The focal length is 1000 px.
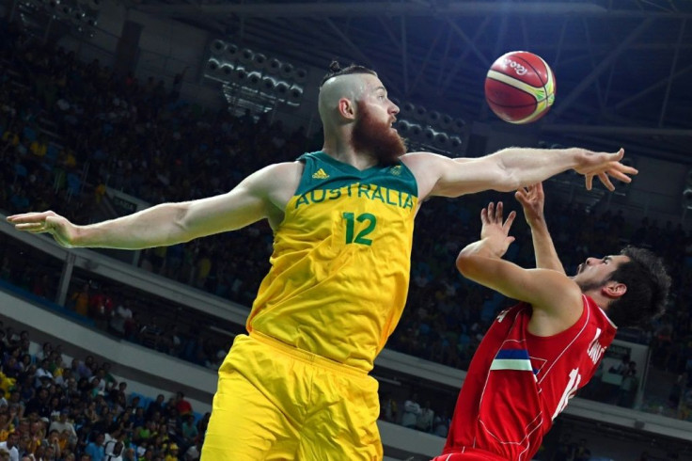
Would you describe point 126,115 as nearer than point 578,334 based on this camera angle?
No

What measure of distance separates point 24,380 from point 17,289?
13.3ft

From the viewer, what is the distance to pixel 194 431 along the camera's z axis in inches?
759

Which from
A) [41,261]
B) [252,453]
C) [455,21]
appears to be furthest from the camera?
[455,21]

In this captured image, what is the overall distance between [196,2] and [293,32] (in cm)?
347

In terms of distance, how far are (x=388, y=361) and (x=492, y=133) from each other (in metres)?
9.25

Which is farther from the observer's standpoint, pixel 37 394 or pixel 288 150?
pixel 288 150

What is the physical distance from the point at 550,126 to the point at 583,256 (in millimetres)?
3640

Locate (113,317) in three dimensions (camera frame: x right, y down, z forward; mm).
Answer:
(-5018, 1875, 21672)

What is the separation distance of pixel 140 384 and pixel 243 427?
723 inches

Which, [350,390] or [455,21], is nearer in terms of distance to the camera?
[350,390]

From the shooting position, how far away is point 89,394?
1750cm

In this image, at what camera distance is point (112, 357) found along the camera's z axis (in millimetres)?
21109

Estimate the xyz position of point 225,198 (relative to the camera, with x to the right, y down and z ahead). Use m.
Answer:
(-0.53, -0.14, 4.39)

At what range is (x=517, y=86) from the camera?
8.72 m

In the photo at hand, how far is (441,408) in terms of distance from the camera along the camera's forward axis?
2400 centimetres

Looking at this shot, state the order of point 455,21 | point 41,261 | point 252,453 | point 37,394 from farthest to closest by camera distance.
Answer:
point 455,21 → point 41,261 → point 37,394 → point 252,453

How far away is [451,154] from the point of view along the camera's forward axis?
2806 centimetres

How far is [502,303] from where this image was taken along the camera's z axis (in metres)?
23.8

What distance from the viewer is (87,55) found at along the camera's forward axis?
26.2 metres

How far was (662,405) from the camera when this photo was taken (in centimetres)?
2173

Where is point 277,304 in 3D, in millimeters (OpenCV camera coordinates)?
(-291, 315, 4285)

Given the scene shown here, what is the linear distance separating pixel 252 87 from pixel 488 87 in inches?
778
